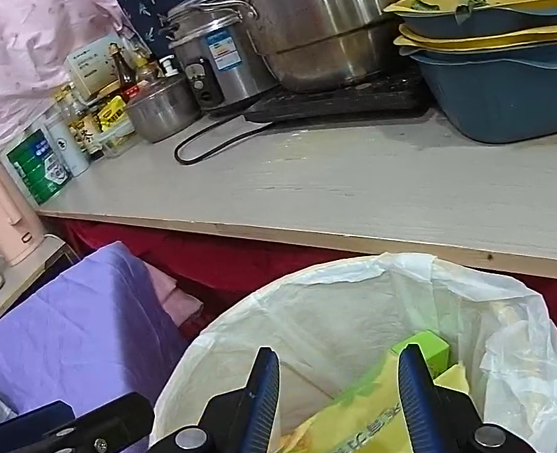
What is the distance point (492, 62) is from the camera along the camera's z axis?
282 millimetres

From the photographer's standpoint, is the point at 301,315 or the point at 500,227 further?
the point at 301,315

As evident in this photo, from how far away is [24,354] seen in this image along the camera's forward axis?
454 millimetres

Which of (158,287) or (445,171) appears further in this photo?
(158,287)

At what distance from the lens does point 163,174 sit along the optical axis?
671 mm

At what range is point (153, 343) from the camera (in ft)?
1.578

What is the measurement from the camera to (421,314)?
11.41 inches

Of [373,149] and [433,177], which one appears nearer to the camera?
[433,177]

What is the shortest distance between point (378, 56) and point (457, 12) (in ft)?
0.744

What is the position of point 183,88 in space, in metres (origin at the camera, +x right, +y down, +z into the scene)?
(-0.218, -0.310, 0.877)

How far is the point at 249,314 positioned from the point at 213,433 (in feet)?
0.771

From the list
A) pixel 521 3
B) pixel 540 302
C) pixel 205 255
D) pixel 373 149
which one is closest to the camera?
pixel 540 302

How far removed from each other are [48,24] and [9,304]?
858 mm

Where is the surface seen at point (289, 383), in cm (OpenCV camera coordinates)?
(0.7, 13.7, 34.5)

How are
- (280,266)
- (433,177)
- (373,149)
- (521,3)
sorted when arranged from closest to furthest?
1. (521,3)
2. (433,177)
3. (373,149)
4. (280,266)

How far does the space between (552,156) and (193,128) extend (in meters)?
0.725

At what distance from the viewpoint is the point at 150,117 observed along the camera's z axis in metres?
0.886

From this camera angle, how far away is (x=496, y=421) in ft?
0.537

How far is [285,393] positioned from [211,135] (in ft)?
1.744

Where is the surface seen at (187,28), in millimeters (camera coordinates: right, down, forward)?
(-190, -393, 743)

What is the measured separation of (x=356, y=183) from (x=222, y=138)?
1.233ft

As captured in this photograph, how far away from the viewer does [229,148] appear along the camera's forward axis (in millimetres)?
632

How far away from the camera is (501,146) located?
34.2cm
